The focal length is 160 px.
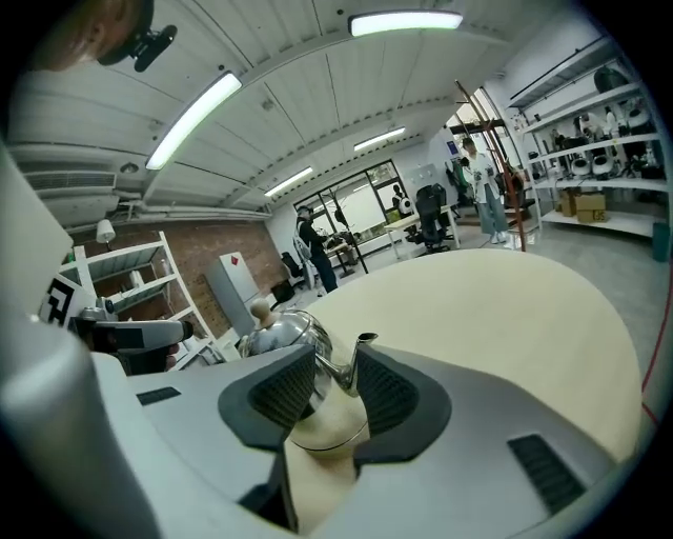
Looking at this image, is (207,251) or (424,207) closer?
(424,207)

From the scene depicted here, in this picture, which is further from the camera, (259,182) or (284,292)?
(284,292)

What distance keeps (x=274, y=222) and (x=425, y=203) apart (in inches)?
170.44

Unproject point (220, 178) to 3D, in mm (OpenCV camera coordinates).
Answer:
(-2121, -1624, 2331)

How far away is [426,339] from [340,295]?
50.0 cm

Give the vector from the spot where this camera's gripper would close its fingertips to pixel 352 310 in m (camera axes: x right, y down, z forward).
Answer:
(0.070, 0.105, 0.461)

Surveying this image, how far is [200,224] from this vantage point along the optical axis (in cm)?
256.5

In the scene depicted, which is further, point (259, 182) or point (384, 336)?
point (259, 182)

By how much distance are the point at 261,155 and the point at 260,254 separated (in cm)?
262.3

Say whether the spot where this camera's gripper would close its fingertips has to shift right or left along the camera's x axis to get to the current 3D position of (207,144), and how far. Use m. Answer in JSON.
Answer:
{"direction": "left", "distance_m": 1.721}

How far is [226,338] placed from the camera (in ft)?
7.45

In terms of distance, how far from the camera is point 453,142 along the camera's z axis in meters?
3.51

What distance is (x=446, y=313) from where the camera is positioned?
32.7cm

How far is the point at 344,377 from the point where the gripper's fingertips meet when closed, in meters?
0.09

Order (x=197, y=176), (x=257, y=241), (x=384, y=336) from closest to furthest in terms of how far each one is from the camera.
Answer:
(x=384, y=336), (x=197, y=176), (x=257, y=241)

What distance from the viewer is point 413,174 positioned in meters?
3.79

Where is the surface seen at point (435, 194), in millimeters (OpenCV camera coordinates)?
(1447, -1046, 1962)

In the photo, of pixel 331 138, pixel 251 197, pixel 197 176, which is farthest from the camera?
pixel 251 197

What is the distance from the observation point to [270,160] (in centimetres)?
264.9

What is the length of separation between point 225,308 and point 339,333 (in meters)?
2.79

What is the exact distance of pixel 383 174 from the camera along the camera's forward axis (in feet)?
13.94

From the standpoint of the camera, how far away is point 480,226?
260.6 cm

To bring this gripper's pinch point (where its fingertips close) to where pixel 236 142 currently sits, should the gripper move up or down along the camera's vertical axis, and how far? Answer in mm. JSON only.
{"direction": "up", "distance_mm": 1875}

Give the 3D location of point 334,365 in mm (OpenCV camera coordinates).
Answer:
(-1, 112, 163)

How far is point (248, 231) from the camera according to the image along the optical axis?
4088 millimetres

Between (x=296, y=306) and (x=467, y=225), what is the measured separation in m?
4.30

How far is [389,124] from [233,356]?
515.1cm
